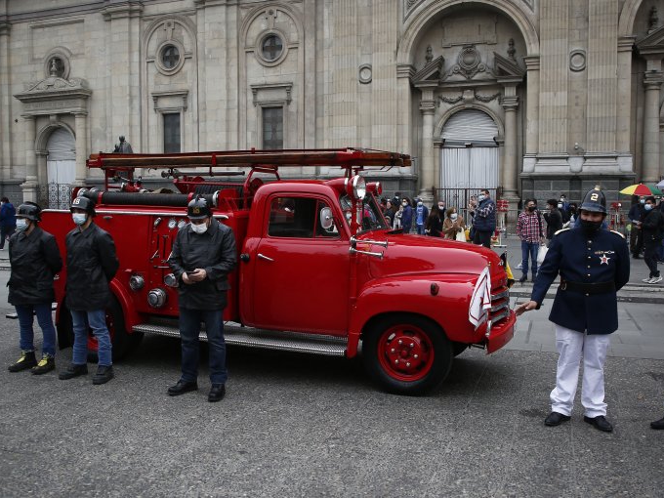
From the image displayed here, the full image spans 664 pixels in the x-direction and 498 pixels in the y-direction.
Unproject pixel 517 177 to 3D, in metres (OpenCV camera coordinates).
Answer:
(7.29, -2.82, 24.76)

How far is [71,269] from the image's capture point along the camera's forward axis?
22.7ft

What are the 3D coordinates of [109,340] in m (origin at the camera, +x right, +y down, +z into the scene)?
(-2.42, 1.00, 7.06)

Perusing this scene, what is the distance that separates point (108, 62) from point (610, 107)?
22.2 meters

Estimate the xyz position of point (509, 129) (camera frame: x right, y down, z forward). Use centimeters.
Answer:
(694, -468, 2465)

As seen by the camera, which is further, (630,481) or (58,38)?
(58,38)

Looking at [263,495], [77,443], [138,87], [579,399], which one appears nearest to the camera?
[263,495]

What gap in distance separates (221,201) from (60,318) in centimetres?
266

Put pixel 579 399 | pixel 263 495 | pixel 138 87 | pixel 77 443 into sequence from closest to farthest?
pixel 263 495, pixel 77 443, pixel 579 399, pixel 138 87

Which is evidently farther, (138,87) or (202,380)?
(138,87)

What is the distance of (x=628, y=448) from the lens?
4.95 meters

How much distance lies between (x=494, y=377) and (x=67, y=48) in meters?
30.4

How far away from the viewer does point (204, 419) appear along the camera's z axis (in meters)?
5.75

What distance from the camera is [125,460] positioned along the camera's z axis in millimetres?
4890

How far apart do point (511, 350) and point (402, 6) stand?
1959cm

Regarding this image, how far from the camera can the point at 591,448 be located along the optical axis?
4965mm

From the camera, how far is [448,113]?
1008 inches

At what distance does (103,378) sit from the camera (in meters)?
6.88

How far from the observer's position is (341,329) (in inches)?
263

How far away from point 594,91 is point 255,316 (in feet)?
63.0

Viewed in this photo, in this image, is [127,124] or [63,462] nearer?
[63,462]

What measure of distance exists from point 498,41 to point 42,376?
21.9m

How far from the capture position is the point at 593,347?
17.8 feet
